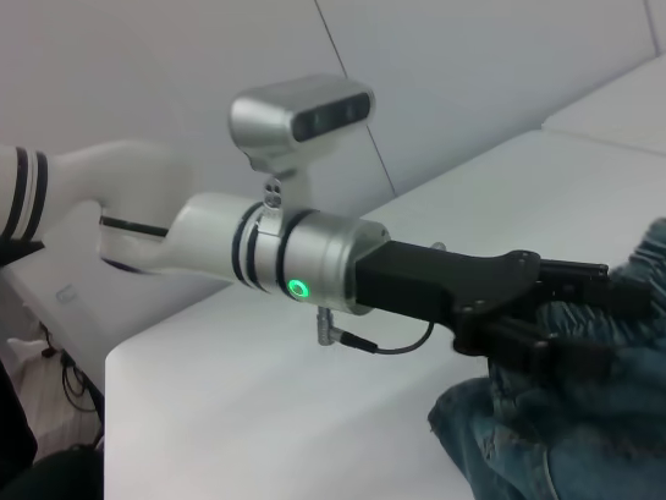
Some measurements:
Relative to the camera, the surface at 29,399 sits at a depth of 2.978 m.
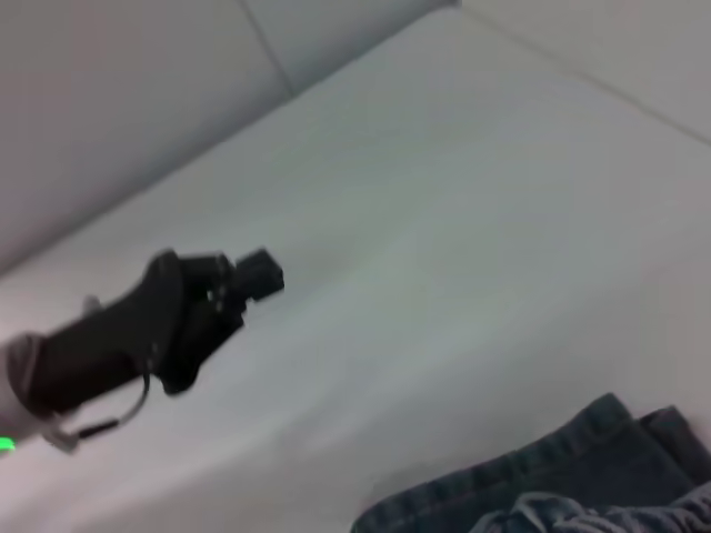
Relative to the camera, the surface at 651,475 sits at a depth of 0.347 m.
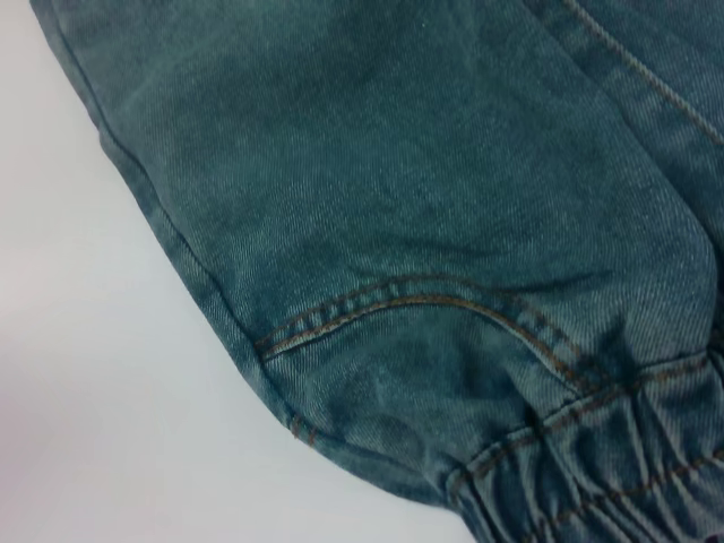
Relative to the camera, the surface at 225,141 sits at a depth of 0.262 m.
